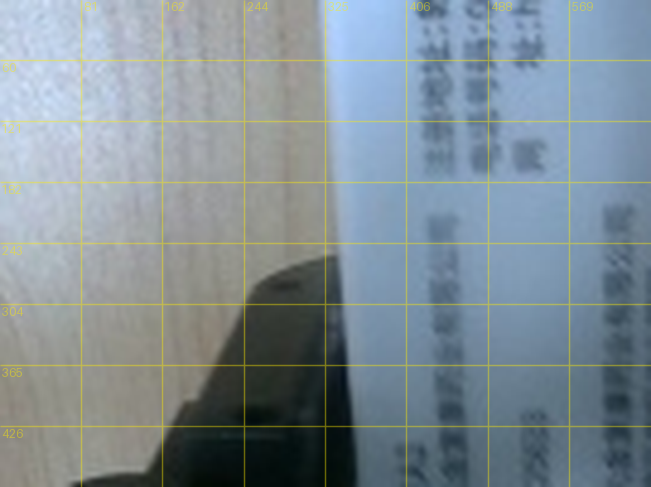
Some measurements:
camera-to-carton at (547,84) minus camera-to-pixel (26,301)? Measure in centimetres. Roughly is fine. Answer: -10
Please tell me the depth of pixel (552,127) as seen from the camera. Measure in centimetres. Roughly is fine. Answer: 7
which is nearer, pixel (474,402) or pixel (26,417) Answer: pixel (474,402)
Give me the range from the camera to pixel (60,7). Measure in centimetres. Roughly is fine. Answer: 16
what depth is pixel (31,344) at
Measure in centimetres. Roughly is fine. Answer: 17
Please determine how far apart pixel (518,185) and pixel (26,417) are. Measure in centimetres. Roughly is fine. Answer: 13
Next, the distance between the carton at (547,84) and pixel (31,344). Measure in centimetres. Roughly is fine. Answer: 12
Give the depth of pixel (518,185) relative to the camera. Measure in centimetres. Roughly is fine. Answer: 7
